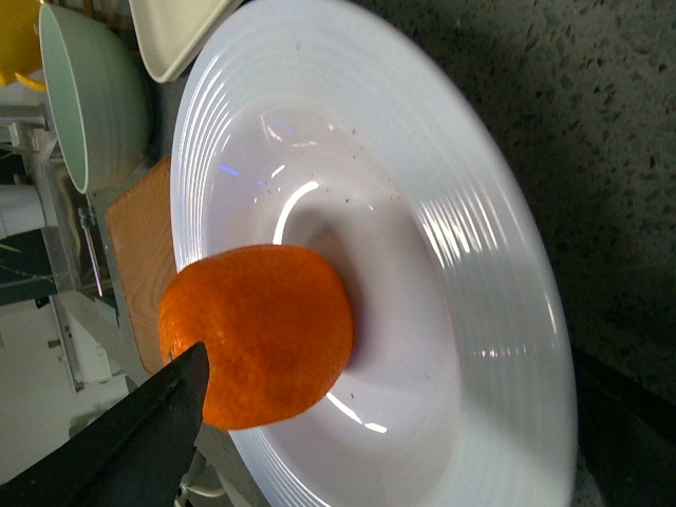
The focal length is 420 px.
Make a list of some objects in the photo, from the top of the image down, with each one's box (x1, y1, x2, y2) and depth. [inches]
white plate: [171, 0, 576, 507], 5.4 in
white plate: [129, 0, 242, 82], 10.3 in
light green bowl: [39, 3, 151, 193], 10.8 in
wooden cutting board: [107, 157, 176, 374], 15.1 in
orange fruit: [158, 245, 354, 430], 5.4 in

